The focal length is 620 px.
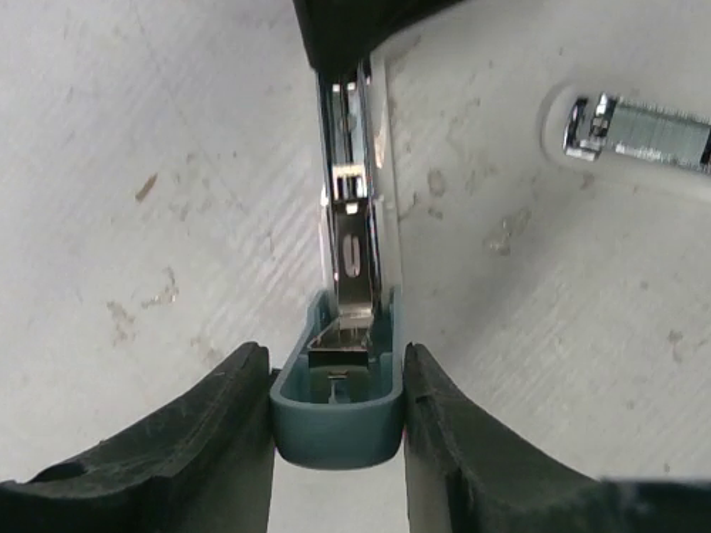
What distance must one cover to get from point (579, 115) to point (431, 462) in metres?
0.165

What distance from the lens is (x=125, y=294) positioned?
24.9cm

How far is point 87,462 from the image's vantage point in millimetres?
75

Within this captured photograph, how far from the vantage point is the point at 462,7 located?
22.5 cm

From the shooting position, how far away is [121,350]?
0.251 m

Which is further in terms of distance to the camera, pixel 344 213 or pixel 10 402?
pixel 10 402

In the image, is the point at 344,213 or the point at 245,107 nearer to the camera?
the point at 344,213

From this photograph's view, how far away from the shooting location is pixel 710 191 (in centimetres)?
22.3

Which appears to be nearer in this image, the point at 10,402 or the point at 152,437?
the point at 152,437

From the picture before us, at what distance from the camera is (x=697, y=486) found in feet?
0.106

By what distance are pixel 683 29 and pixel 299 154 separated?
5.71 inches

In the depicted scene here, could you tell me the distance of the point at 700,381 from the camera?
231 mm

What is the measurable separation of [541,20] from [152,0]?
144 millimetres

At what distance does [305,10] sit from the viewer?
0.570 ft

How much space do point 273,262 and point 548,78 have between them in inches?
4.84

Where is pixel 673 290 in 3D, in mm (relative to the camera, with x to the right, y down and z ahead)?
(119, 9, 229)

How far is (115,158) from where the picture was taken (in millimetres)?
243

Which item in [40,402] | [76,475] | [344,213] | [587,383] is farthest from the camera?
[40,402]

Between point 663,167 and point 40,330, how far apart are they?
0.253 meters

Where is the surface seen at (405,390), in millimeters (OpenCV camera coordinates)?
(10, 26, 127)

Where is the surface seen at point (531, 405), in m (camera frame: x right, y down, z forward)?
(0.069, 0.054, 0.238)

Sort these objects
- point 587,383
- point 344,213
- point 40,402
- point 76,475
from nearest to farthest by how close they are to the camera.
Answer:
point 76,475
point 344,213
point 587,383
point 40,402

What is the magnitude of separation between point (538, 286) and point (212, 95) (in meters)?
0.144
